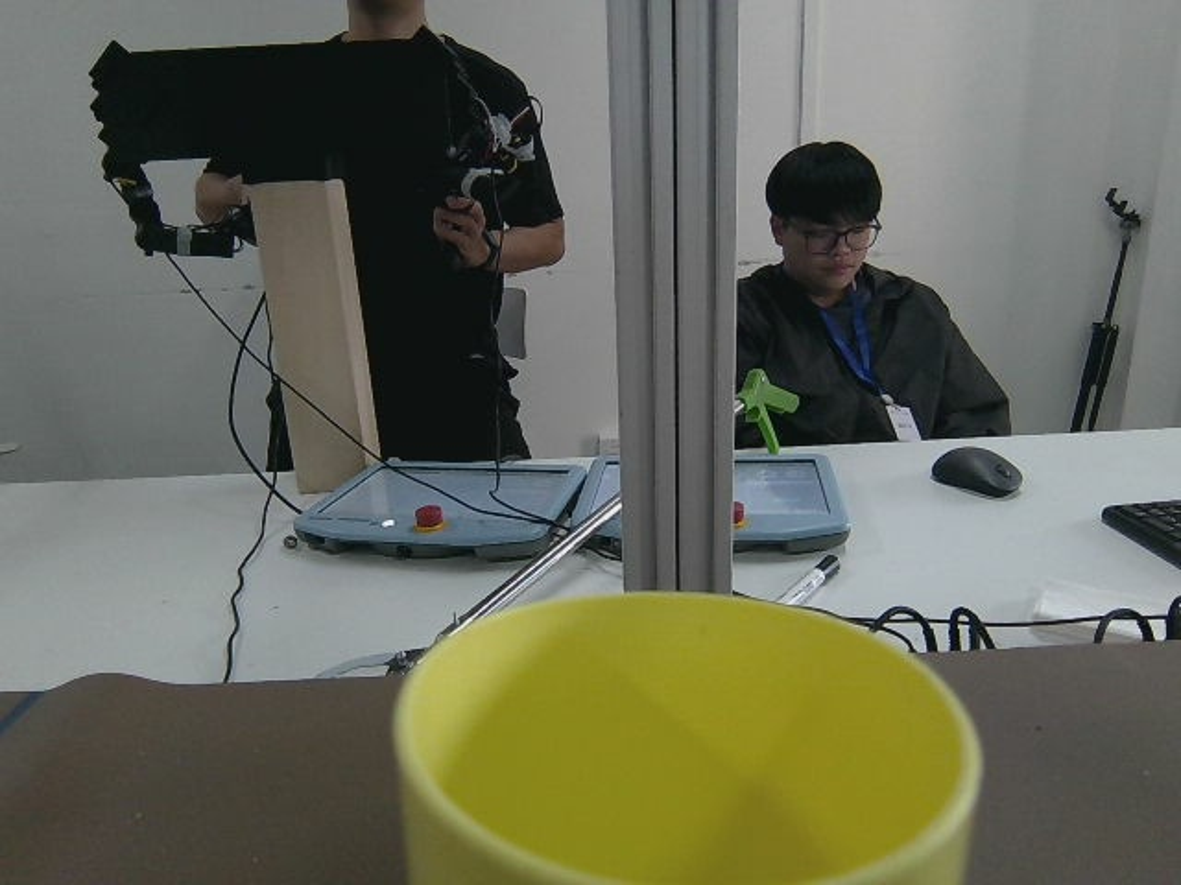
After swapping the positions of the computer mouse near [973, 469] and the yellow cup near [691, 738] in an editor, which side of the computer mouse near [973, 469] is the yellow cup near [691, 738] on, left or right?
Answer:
right
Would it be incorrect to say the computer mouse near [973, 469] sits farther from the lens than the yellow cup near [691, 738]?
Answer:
no
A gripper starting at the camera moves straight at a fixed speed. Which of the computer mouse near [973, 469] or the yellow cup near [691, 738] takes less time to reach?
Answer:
the yellow cup
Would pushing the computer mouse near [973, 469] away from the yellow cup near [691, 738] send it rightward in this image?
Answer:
yes
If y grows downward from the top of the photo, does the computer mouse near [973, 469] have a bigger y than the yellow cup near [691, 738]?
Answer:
no
